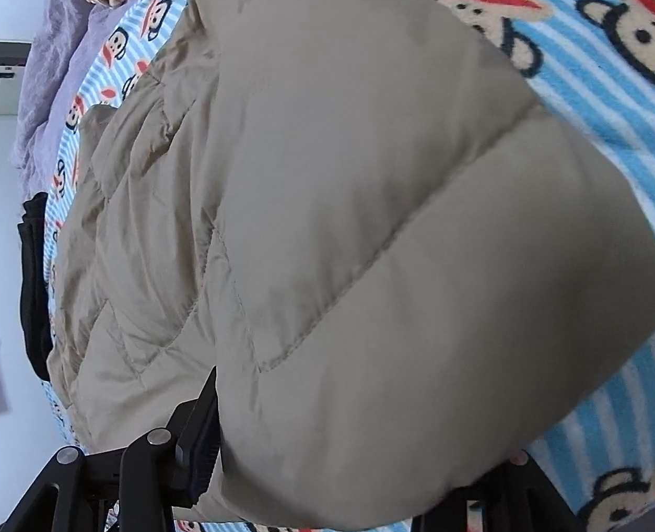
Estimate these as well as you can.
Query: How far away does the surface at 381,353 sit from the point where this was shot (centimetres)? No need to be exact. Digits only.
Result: 6
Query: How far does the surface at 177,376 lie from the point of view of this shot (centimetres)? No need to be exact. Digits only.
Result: 14
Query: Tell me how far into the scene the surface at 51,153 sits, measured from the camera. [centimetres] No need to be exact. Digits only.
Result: 54
